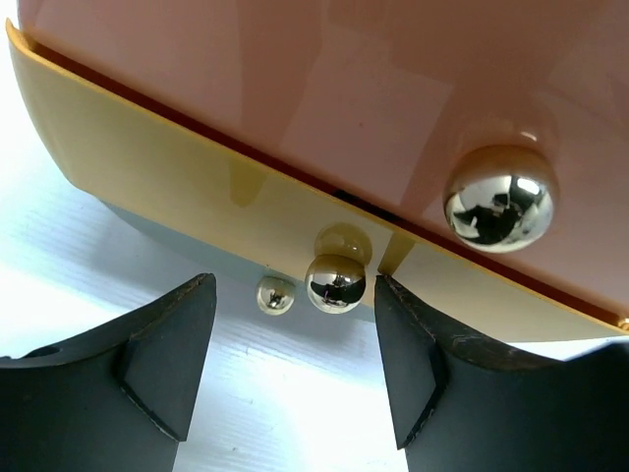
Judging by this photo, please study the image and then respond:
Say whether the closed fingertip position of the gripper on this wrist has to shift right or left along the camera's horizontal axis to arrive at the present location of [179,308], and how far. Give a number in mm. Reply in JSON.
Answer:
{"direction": "left", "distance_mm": 30}

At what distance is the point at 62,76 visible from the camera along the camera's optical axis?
9.2 centimetres

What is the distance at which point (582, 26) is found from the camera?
6.1 centimetres

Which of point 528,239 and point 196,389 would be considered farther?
point 196,389

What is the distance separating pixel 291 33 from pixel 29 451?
0.082m

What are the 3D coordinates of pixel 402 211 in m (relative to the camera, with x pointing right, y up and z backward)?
(0.027, 0.008, -0.111)

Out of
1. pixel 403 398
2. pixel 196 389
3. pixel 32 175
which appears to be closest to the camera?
pixel 403 398

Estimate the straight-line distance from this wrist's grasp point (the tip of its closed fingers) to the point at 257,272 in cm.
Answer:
12.5

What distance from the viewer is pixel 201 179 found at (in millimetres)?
120

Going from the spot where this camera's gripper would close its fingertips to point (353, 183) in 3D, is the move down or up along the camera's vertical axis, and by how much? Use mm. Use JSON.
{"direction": "up", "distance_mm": 32}

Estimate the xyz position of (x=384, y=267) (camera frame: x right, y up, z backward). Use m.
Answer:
(0.029, -0.010, -0.144)

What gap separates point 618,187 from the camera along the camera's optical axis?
0.086m

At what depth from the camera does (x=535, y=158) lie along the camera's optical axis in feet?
0.258

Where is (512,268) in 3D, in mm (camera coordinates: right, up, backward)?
(67, -10, -126)

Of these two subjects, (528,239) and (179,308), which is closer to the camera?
(528,239)

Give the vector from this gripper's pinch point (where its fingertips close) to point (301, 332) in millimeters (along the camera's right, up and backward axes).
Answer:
(1, -50, -129)

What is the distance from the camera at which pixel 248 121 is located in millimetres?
94

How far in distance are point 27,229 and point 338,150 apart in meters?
0.223

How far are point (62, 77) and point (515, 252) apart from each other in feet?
0.434

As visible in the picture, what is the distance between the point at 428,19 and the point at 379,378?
27.1 centimetres

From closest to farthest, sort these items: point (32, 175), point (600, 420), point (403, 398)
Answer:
1. point (600, 420)
2. point (403, 398)
3. point (32, 175)

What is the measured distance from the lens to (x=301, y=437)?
260 millimetres

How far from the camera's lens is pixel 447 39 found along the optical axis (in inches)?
2.64

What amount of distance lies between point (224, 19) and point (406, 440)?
0.107 meters

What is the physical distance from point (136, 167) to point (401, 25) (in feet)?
0.304

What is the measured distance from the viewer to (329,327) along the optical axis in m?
0.288

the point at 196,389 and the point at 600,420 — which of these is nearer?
the point at 600,420
